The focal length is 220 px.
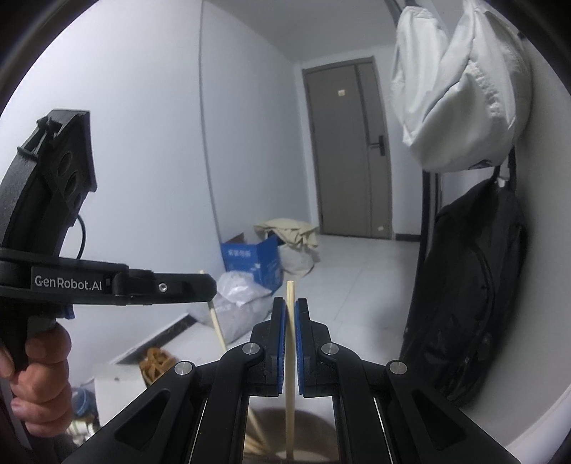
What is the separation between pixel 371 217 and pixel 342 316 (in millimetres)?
1448

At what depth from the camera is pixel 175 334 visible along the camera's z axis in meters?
1.05

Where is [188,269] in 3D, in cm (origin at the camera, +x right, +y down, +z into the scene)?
(-58.4, 12.6, 115.7)

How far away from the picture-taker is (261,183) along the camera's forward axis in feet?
5.61

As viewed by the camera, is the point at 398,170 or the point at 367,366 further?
the point at 398,170

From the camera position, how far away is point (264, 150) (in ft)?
5.60

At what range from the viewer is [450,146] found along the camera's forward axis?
0.16m

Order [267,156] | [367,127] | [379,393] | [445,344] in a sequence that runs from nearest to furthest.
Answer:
[379,393] → [445,344] → [267,156] → [367,127]

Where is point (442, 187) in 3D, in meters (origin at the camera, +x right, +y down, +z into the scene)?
(0.628, -0.245, 0.732)

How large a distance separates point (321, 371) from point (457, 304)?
244mm

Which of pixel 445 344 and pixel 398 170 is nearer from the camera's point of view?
pixel 445 344

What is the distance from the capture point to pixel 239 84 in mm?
1325

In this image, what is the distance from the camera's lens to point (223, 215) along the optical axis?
1388mm

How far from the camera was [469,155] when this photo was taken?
150 mm

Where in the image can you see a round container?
[307,439]

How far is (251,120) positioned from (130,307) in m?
1.53

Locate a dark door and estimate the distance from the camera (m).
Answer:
(350, 150), 2.114 m

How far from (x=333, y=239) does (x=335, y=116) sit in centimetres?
137.1

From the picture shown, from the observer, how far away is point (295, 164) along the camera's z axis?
84.55 inches
